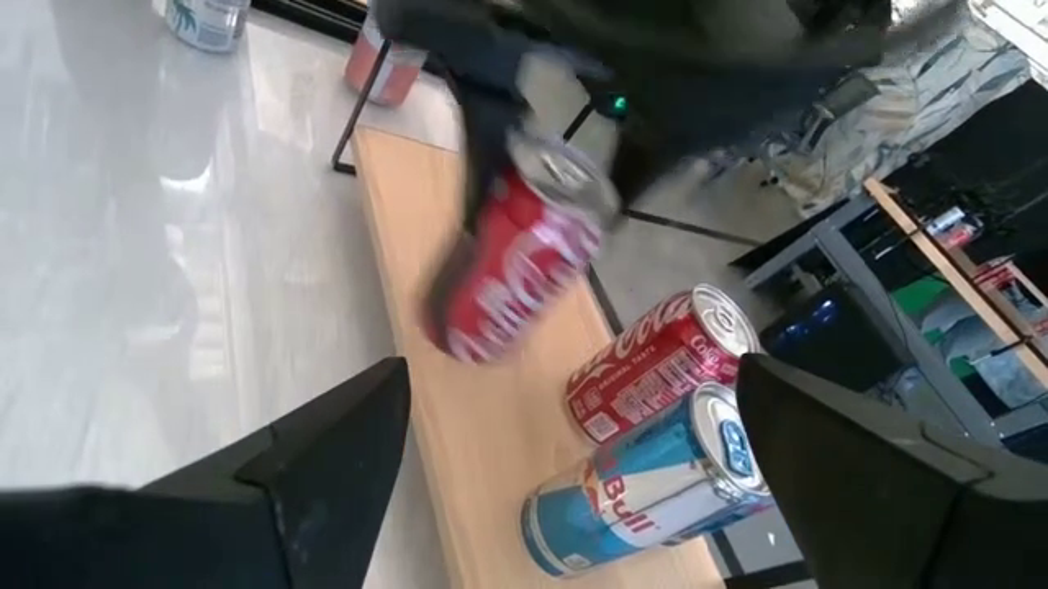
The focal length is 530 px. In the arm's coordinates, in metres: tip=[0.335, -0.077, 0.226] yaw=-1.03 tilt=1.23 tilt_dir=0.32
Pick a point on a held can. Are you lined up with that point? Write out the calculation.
Held can: at (516, 260)
Where the gripper would land if it went straight down: below the picture
Offset right in the picture ≈ 0.026 m
Offset up in the picture ≈ 0.123 m
Picture right, in the arm's axes = (cos(yaw), sin(yaw)) = (cos(-1.03), sin(-1.03)) = (0.515, -0.857)
Picture up, in the arm's axes = (-sin(yaw), cos(yaw)) = (0.857, 0.515)
Move = offset right × picture right + offset up × picture up = 0.026 × (0.515, -0.857) + 0.123 × (0.857, 0.515) = (0.119, 0.041) m
Target = tip + move = (0.335, -0.077) + (0.119, 0.041) = (0.454, -0.036) m
Length of the move = √(0.119² + 0.041²) = 0.126 m
Lined up (within 0.02 m)? 0.126 ≥ 0.02, so no
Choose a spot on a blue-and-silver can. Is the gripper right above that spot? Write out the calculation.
Blue-and-silver can: at (645, 481)
Where the gripper would land if it went straight down: below the picture
Offset right in the picture ≈ 0.115 m
Offset up in the picture ≈ 0.049 m
Picture right, in the arm's axes = (cos(yaw), sin(yaw)) = (cos(-1.03), sin(-1.03)) = (0.515, -0.857)
Picture up, in the arm's axes = (-sin(yaw), cos(yaw)) = (0.857, 0.515)
Move = offset right × picture right + offset up × picture up = 0.115 × (0.515, -0.857) + 0.049 × (0.857, 0.515) = (0.101, -0.073) m
Target = tip + move = (0.335, -0.077) + (0.101, -0.073) = (0.436, -0.150) m
Length of the move = √(0.101² + (-0.073)²) = 0.125 m
Lined up (within 0.02 m)? 0.125 ≥ 0.02, so no
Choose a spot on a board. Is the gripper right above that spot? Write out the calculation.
Board: at (410, 280)
Where the gripper would land if it went straight down: below the picture
Offset right in the picture ≈ 0.010 m
Offset up in the picture ≈ 0.210 m
Picture right, in the arm's axes = (cos(yaw), sin(yaw)) = (cos(-1.03), sin(-1.03)) = (0.515, -0.857)
Picture up, in the arm's axes = (-sin(yaw), cos(yaw)) = (0.857, 0.515)
Move = offset right × picture right + offset up × picture up = 0.010 × (0.515, -0.857) + 0.210 × (0.857, 0.515) = (0.185, 0.100) m
Target = tip + move = (0.335, -0.077) + (0.185, 0.100) = (0.520, 0.023) m
Length of the move = √(0.185² + 0.100²) = 0.210 m
Lined up (within 0.02 m)? 0.210 ≥ 0.02, so no
